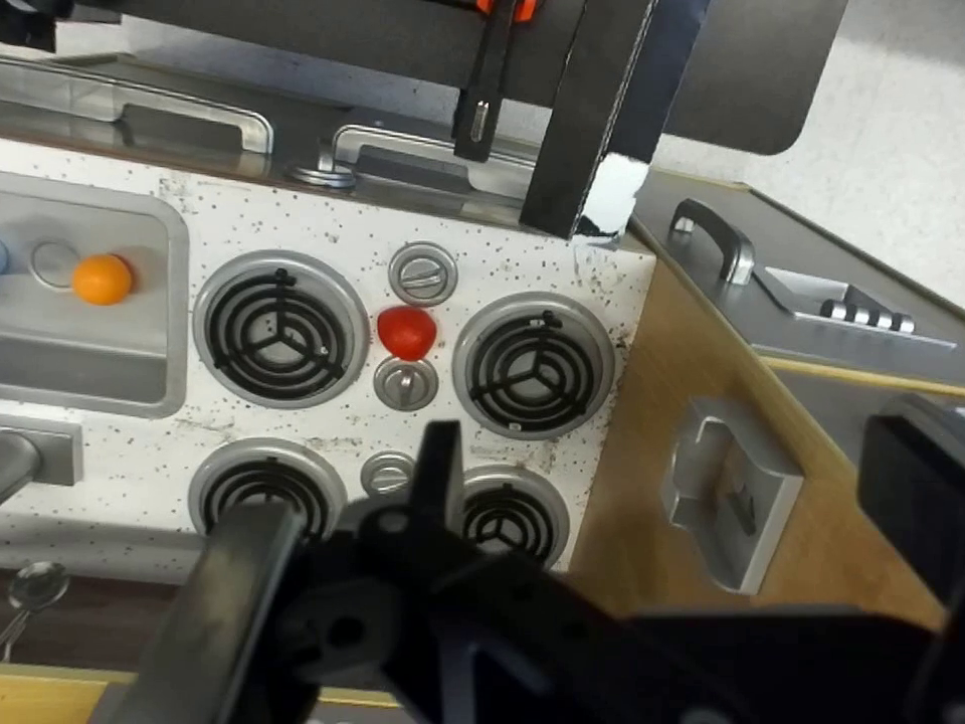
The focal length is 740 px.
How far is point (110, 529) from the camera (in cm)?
63.8
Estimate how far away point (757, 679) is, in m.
0.084
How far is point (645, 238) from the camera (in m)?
0.602
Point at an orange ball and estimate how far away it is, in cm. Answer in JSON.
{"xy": [101, 275], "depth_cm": 58.3}
